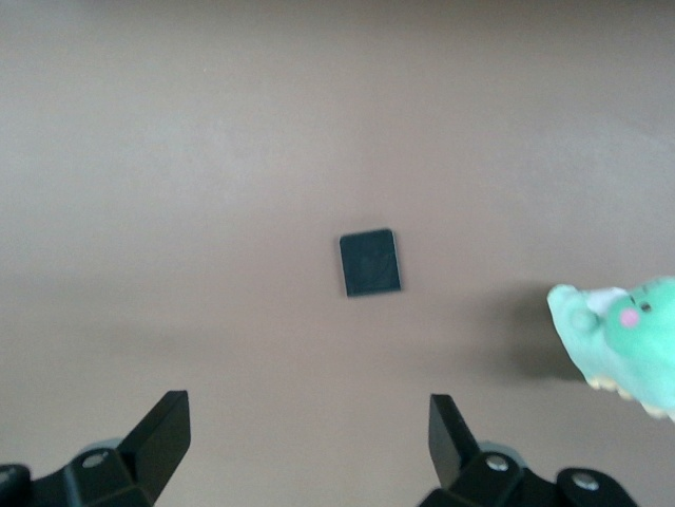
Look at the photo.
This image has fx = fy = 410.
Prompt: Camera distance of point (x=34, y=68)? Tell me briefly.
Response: 560 millimetres, roughly.

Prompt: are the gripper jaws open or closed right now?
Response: wide open

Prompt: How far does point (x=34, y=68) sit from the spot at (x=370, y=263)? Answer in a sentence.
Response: I'd say 537 millimetres.

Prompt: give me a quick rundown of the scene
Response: A dark blue-green, flat-looking piece sits on a plain pale surface near the center. A mint green plush toy with a pink cheek is partly cut off at the right edge. Two black gripper fingers come in from the bottom.

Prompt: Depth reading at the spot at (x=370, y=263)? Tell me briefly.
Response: Depth: 543 millimetres.

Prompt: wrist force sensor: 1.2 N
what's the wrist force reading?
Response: The wrist force sensor reads 1.2 N.

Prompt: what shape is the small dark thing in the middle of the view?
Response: It's roughly rectangular, close to square.

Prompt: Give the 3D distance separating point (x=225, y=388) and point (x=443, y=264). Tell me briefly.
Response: Just about 347 millimetres.

